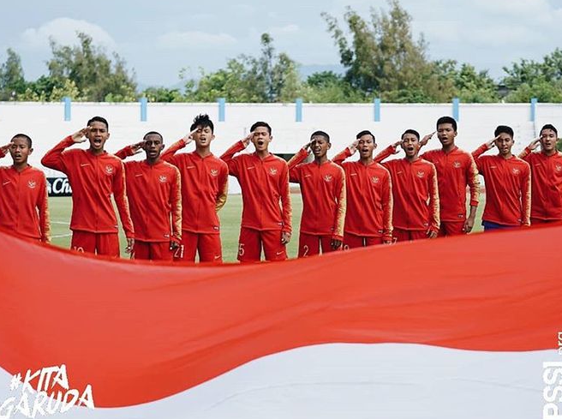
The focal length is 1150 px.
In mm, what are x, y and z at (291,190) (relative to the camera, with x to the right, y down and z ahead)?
(350, -616, 37629)

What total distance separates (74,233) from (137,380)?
4.72 meters

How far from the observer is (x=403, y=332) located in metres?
4.88

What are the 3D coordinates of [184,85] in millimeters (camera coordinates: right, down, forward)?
(-5637, -7265, 67329)

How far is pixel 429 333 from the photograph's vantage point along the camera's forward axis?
485 centimetres

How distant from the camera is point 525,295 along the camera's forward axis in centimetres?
481

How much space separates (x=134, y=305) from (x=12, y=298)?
607mm

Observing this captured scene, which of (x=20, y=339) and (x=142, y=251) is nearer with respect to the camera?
(x=20, y=339)

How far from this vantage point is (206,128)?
9868 mm

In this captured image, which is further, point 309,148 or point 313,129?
point 313,129

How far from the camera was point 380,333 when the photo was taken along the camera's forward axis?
4.90 meters

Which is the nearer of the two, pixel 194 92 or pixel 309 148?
pixel 309 148

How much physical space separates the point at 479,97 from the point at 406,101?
4.80 m

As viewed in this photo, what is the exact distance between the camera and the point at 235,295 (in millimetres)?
5123

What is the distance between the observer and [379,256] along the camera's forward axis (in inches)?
199

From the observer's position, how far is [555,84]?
70773 millimetres

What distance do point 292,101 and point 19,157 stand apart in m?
57.1

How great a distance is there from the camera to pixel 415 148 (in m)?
10.4

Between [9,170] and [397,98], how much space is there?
57.5 m

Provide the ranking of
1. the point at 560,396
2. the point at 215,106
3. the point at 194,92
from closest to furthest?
the point at 560,396 < the point at 215,106 < the point at 194,92

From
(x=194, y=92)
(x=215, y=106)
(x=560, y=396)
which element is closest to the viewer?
(x=560, y=396)

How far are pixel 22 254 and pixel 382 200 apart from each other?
17.6 ft

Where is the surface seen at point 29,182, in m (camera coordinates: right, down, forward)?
(-1.99, -0.22, 9.10)
